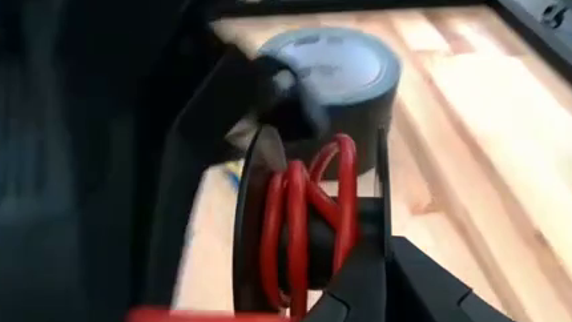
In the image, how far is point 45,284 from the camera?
0.222ft

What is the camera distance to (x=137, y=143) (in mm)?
80

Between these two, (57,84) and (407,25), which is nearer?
(57,84)

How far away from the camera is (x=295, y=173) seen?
12.3cm

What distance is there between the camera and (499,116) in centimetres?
38.4

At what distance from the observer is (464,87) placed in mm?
418

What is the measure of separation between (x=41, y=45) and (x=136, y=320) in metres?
0.044

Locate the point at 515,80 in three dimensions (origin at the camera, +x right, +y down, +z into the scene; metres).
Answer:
(0.239, -0.085, 0.425)

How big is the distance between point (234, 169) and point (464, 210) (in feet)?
0.575

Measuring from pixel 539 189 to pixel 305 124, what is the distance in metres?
0.256

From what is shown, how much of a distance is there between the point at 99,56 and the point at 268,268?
0.065 metres

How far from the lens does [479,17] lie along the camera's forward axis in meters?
0.524

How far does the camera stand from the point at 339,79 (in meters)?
0.306

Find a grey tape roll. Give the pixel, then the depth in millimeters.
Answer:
(321, 75), 312 millimeters

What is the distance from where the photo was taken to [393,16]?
52.7cm

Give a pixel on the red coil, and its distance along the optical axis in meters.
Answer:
(345, 214), 0.108 meters

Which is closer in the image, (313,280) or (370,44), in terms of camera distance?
(313,280)

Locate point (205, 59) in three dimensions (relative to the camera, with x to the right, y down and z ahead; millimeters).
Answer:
(-17, -22, 96)

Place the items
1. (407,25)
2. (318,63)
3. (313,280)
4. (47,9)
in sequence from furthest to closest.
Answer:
(407,25)
(318,63)
(313,280)
(47,9)
